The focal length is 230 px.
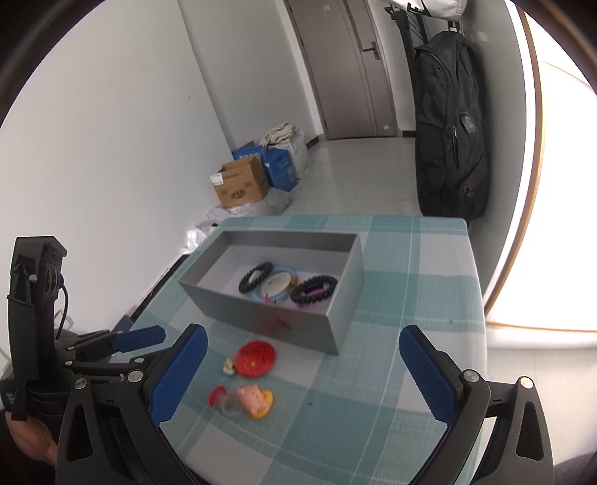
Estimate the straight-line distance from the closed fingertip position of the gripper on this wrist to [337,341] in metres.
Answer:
0.060

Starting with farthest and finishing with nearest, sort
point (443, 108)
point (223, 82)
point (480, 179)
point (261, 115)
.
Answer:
point (261, 115) → point (223, 82) → point (480, 179) → point (443, 108)

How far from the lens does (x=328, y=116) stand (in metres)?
2.183

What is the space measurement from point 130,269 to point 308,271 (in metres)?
1.012

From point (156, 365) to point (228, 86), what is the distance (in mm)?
1701

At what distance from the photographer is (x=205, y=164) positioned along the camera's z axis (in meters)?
1.159

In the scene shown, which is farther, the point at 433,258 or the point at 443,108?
the point at 443,108

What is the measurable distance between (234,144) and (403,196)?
3.668 feet

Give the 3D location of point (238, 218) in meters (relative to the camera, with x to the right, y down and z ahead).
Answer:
(-0.134, -0.082, 0.448)

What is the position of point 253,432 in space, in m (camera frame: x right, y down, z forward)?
(-0.042, 0.143, 0.147)

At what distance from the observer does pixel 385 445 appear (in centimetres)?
11.8

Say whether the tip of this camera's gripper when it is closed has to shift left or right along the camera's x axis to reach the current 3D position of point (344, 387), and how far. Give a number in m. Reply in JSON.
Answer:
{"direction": "right", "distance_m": 0.031}

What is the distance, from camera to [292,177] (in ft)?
4.936

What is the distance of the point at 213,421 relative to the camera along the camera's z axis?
6.24 inches

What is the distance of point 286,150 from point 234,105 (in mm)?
506

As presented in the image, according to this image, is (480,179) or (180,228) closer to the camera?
(480,179)

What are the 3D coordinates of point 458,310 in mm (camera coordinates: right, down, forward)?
(148, 49, 182)

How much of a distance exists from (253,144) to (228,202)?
56.5 centimetres

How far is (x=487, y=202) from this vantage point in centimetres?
36.7

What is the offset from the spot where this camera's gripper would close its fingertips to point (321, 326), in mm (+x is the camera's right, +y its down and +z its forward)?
(11, 12, 33)

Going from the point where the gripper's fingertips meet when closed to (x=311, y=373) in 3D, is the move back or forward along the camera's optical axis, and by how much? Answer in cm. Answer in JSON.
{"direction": "forward", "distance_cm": 5.3}

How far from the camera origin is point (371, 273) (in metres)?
0.254

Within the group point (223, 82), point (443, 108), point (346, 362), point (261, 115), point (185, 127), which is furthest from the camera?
point (261, 115)

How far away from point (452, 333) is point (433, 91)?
38.7cm

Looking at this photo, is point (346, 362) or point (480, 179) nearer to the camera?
point (346, 362)

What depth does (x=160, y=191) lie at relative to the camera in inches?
37.36

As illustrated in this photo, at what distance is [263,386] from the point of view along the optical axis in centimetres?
18.2
